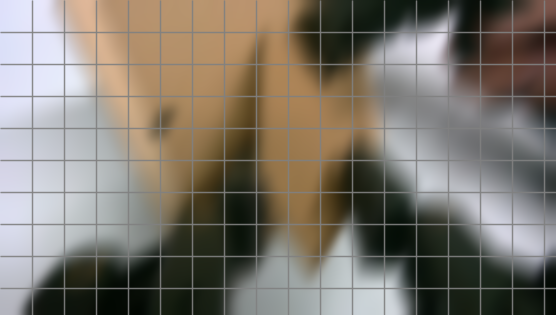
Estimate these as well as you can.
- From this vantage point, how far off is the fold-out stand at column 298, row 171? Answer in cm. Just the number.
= 9
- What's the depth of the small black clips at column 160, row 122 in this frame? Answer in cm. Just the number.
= 9
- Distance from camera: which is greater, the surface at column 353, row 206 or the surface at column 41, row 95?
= surface at column 41, row 95
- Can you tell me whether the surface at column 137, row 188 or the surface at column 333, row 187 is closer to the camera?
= surface at column 333, row 187
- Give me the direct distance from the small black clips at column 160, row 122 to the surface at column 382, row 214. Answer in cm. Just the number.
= 7
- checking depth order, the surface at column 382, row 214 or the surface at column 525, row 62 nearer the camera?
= surface at column 382, row 214
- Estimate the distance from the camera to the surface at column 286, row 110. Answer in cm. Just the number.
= 9
